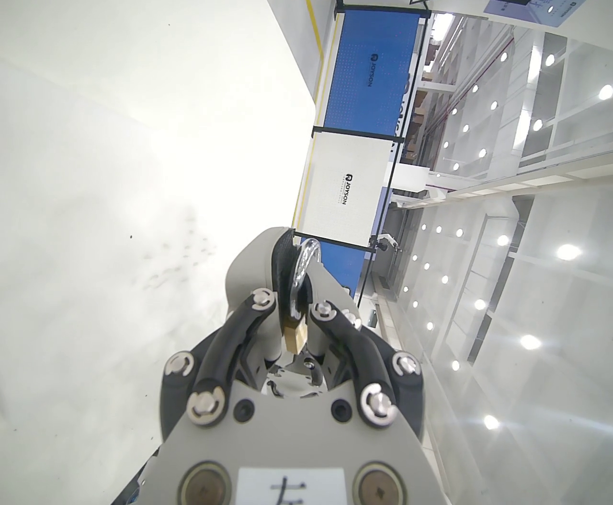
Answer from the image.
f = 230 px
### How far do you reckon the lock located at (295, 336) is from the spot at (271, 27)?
0.37 metres

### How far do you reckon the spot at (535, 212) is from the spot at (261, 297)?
4.89 metres

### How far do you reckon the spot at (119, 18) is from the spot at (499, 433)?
5.20 metres

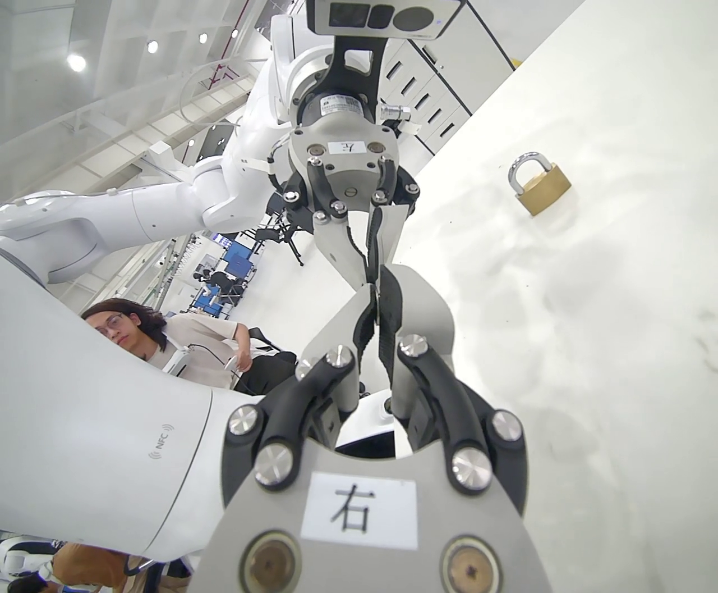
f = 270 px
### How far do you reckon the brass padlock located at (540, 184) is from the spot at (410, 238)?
0.23 metres

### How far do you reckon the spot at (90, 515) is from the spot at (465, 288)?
0.48 metres

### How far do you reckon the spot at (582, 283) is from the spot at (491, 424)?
0.20 metres

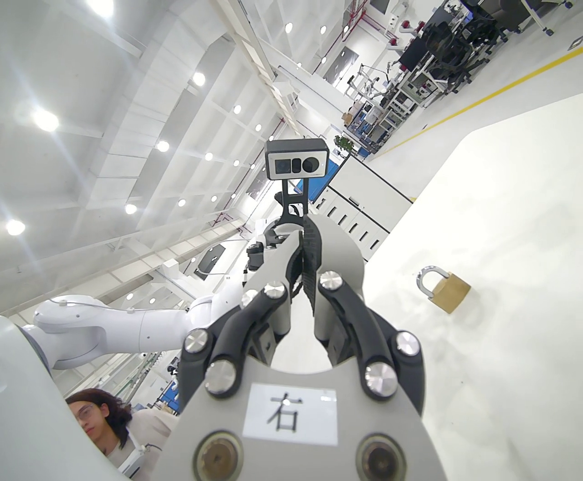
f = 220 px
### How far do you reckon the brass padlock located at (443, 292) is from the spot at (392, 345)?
0.25 metres

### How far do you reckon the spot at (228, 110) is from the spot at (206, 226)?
3.22 metres

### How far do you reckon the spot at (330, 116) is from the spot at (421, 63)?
1.98 metres

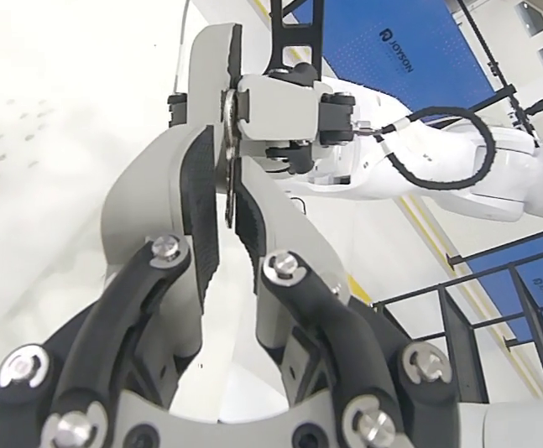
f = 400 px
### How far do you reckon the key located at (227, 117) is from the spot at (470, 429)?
0.44 metres

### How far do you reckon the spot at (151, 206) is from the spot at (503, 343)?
4.44 metres

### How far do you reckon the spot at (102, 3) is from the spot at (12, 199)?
0.26 metres

